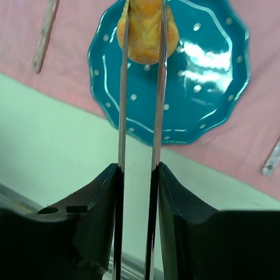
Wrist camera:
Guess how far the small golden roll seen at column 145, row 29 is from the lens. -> 19.2 cm
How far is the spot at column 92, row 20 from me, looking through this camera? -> 30.7 cm
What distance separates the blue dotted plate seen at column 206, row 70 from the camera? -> 27.6 cm
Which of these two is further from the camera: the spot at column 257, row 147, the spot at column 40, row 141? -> The spot at column 40, row 141
